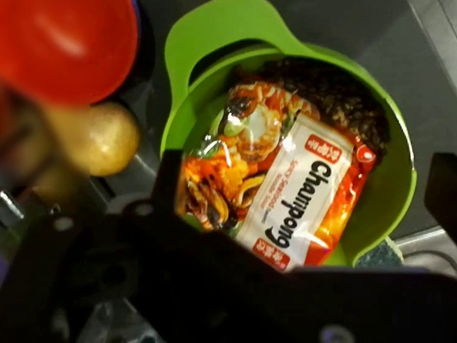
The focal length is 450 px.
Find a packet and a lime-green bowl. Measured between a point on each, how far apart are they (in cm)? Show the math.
Packet: at (277, 168), depth ≈ 35.6 cm
Lime-green bowl: at (239, 18), depth ≈ 30.1 cm
Difference in the image plane ≈ 11.0 cm
Depth difference = 35.6 - 30.1 = 5.5 cm
Distance = sqrt(difference in the image plane^2 + depth difference^2) = sqrt(11.0^2 + 5.5^2) = 12.3 cm
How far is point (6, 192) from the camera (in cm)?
35.4
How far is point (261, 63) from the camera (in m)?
0.38
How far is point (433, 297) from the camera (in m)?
0.09
